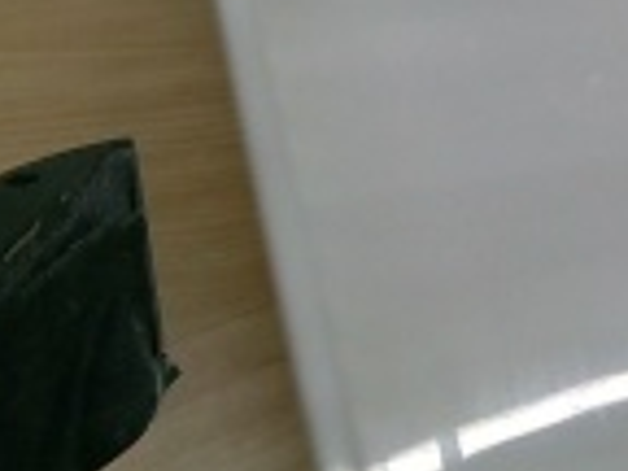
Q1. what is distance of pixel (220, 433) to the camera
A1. ~20.7 centimetres

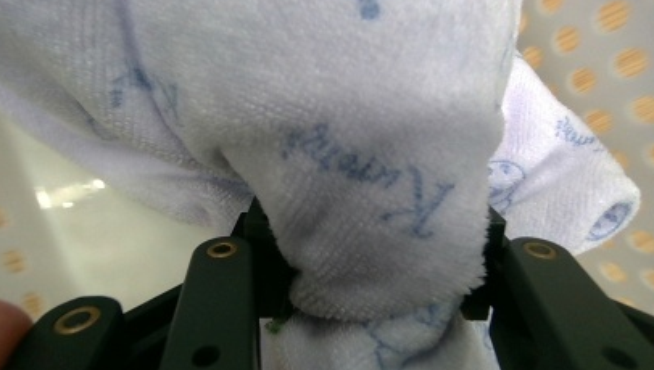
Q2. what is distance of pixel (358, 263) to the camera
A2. ~7.2 centimetres

